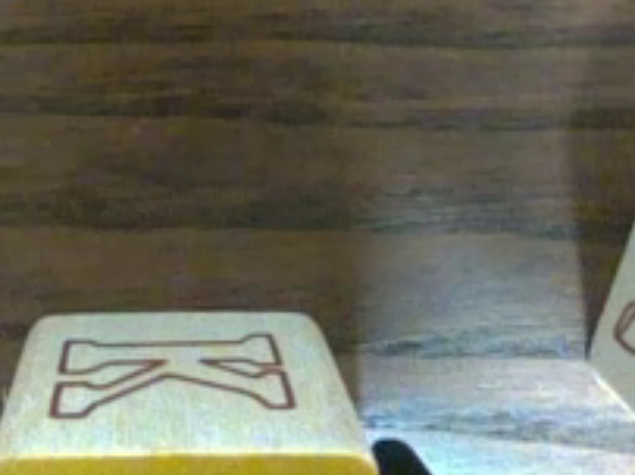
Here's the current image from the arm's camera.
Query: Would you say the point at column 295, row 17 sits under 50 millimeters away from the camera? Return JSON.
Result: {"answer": false}
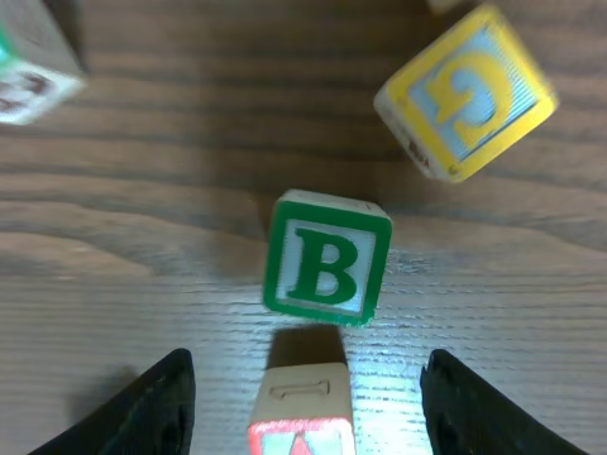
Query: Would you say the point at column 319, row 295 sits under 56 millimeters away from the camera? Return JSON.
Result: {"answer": false}
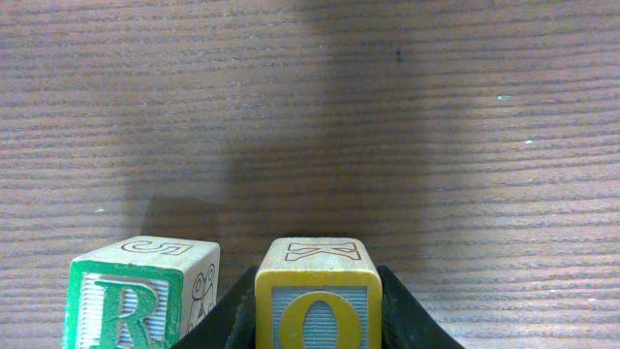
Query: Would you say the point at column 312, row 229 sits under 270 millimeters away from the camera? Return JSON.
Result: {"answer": true}
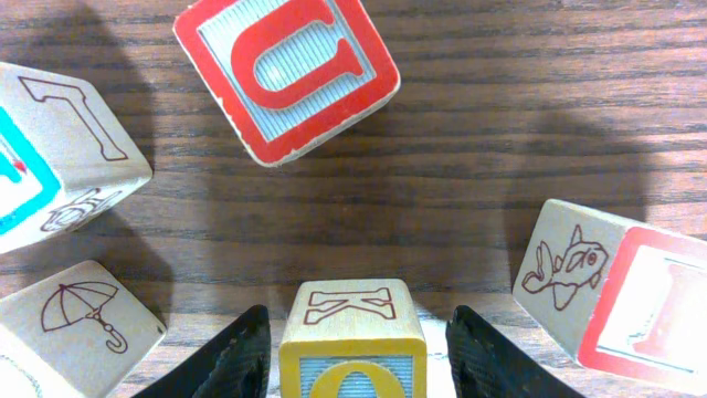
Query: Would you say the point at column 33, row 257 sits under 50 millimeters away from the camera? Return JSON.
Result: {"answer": false}
